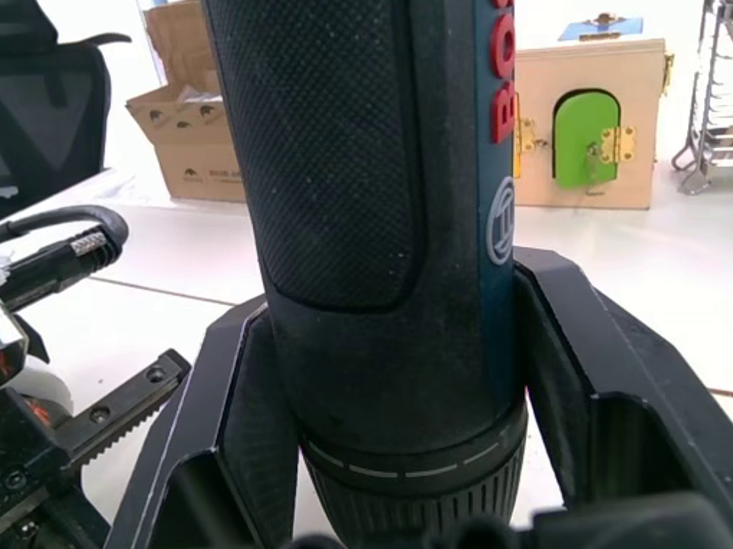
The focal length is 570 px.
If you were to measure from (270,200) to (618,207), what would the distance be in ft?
1.43

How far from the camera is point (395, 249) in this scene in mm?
63

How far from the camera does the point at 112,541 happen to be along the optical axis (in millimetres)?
57

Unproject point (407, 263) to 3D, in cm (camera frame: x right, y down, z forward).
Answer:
(0.5, -0.1, 6.4)

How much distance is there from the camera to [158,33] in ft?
2.14

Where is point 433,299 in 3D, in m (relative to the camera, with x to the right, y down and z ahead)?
(0.008, 0.003, 0.066)

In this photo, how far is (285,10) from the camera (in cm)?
5.6

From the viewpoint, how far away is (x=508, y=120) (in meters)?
0.07

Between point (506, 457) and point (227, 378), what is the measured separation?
42mm

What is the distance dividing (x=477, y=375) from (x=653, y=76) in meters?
0.40

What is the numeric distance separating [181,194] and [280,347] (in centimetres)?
56.9

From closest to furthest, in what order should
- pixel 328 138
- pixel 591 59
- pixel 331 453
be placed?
pixel 328 138 < pixel 331 453 < pixel 591 59

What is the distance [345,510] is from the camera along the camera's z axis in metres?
0.09

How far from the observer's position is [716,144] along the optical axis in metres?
0.44

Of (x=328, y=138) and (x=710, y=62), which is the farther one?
(x=710, y=62)

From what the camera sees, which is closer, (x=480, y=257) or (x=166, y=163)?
(x=480, y=257)

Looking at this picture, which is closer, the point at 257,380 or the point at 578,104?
the point at 257,380

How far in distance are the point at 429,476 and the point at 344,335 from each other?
1.00 inches

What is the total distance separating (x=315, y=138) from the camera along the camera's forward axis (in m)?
0.06

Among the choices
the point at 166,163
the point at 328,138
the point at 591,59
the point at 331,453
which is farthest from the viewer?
the point at 166,163

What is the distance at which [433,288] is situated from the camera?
0.216 ft

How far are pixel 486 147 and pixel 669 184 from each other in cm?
48.9

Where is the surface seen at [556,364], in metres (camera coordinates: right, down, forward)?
(0.022, 0.011, 0.067)
